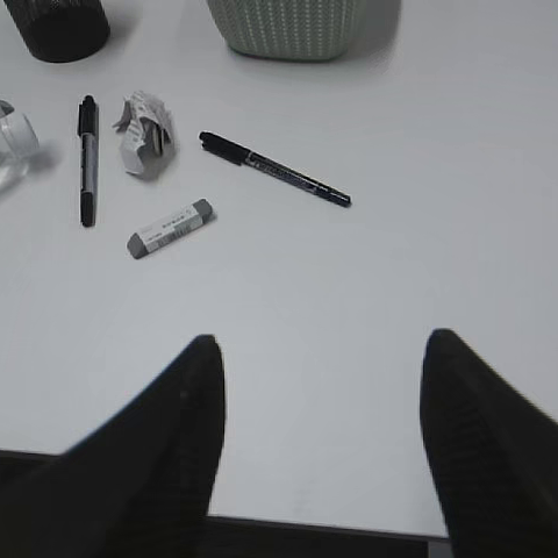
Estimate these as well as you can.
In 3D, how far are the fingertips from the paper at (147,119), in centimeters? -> about 35.8 cm
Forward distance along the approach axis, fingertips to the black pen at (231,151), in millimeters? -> about 349 mm
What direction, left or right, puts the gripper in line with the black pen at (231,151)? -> left
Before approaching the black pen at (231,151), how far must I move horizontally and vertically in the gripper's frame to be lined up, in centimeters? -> left: 6.8 cm, then down: 3.8 cm
